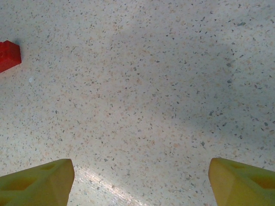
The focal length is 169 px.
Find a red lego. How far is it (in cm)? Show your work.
Location: (8, 55)
Opposite edges: (10, 41), (10, 68)
Size in the image = 68 - 41 = 27 px
True size ≈ 4.0 cm
Depth = focal length · true size / size in the image = 169 · 4.0 / 27 = 25.0 cm
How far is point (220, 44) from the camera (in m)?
0.17
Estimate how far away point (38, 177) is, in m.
0.07
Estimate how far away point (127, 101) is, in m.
0.20
